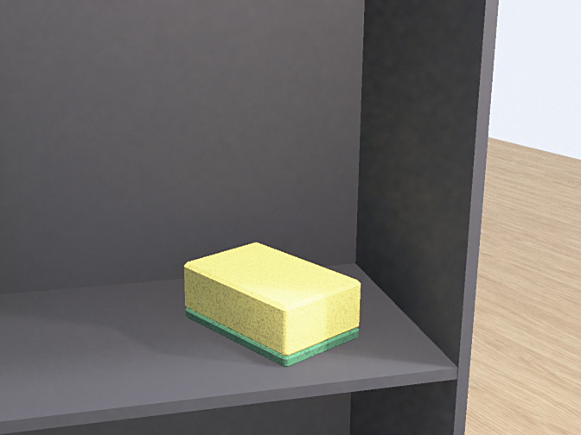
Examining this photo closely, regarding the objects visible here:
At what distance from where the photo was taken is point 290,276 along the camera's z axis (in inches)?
20.37

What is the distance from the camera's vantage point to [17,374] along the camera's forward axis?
18.64 inches

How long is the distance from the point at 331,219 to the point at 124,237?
0.472ft

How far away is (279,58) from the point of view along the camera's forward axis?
58.2 centimetres

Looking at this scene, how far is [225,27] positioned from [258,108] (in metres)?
0.06

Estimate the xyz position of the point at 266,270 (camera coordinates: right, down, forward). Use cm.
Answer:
(-1.4, 3.1, 52.6)

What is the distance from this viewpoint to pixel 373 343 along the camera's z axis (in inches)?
20.35

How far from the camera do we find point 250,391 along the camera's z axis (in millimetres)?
460

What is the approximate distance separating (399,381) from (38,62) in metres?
0.29

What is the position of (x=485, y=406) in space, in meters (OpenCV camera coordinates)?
(0.606, 0.588, 2.805)

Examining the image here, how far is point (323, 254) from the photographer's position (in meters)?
0.63

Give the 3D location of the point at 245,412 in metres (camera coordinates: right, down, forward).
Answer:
(-0.033, 0.143, 0.653)

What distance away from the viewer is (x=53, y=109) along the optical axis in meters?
0.55

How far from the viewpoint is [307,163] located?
1.997ft

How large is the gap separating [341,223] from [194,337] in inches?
6.17

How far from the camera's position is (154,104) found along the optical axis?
22.38 inches
